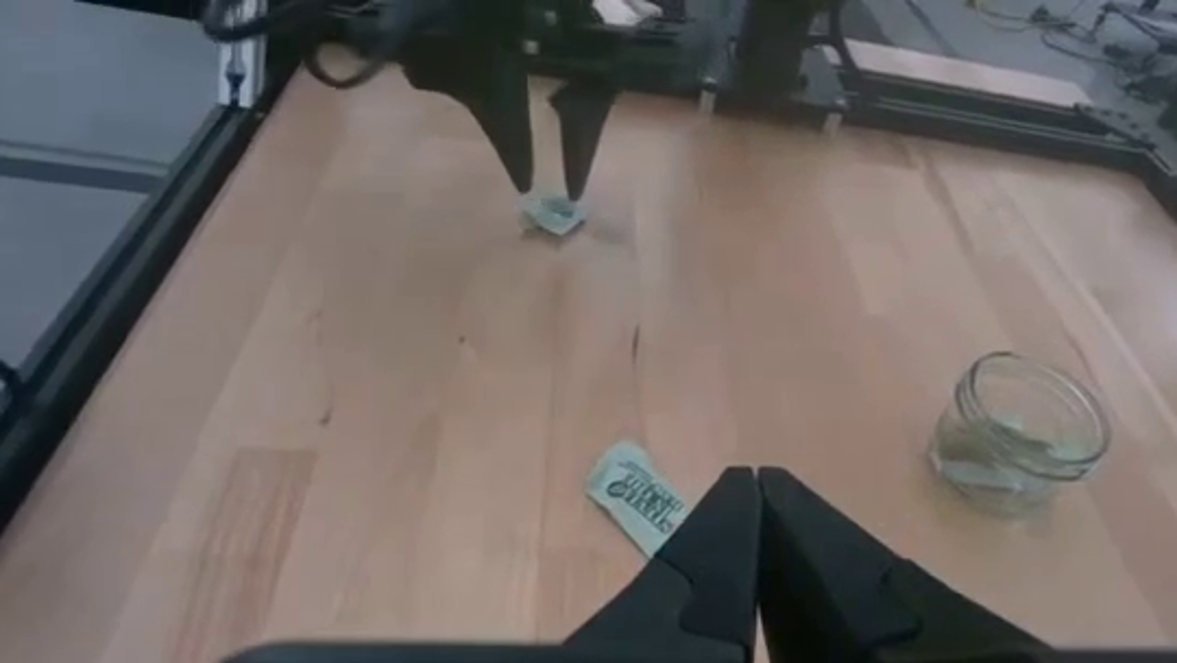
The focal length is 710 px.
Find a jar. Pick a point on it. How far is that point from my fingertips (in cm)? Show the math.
Where the fingertips would meet: pixel (750, 511), depth ~ 10.9 cm
Jar: pixel (1021, 439), depth ~ 32.4 cm
Ahead = object depth - fingertip depth = 32.4 - 10.9 = 21.5 cm
Right of the fingertips ~ 14.5 cm
Down from the fingertips ~ 0.4 cm
Straight-line distance = sqrt(ahead**2 + right**2 + down**2) = sqrt(21.5**2 + 14.5**2 + 0.4**2) = 25.9 cm
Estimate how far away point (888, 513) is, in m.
0.335
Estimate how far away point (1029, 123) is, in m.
0.649
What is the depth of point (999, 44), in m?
3.406
